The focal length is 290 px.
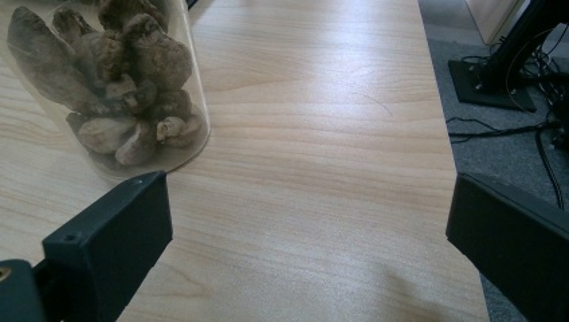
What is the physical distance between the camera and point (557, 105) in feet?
3.812

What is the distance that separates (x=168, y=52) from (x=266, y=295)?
0.321 ft

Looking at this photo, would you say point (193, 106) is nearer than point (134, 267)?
No

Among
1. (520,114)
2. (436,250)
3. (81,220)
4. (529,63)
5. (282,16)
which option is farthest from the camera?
(529,63)

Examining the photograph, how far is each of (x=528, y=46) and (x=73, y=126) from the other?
4.888 feet

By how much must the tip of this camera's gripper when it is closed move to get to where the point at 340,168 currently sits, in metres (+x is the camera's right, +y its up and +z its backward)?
(0.019, 0.005, -0.030)

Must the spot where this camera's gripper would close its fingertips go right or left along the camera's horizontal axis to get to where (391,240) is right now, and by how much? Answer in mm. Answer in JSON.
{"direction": "right", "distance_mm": 35}

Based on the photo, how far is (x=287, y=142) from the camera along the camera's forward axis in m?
0.152

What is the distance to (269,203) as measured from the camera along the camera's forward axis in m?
0.129

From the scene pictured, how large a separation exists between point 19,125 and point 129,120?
0.089 meters

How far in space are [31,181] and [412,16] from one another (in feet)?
0.938

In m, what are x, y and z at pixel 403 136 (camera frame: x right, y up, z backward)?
(0.065, 0.014, -0.157)

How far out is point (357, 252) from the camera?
11.6cm

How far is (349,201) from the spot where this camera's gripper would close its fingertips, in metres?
0.029

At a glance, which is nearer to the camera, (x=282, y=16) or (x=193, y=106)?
(x=193, y=106)

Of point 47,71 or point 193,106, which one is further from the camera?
point 193,106

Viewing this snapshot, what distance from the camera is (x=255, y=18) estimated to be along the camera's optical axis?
0.237 meters

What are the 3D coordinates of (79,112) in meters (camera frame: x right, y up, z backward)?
(-0.076, 0.019, -0.108)

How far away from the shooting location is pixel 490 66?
1.205 metres

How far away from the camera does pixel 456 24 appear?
64.68 inches

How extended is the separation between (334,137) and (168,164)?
85 mm

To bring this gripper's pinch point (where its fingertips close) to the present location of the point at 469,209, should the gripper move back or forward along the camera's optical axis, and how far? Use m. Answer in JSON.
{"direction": "back", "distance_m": 0.032}

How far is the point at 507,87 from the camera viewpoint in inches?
48.55

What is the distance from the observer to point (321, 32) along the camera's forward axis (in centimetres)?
22.5

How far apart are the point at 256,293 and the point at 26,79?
0.110 meters

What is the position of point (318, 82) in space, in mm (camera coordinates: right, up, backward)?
(23, 50, -185)

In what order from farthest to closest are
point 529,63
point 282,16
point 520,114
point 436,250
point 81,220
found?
point 529,63 > point 520,114 > point 282,16 > point 436,250 > point 81,220
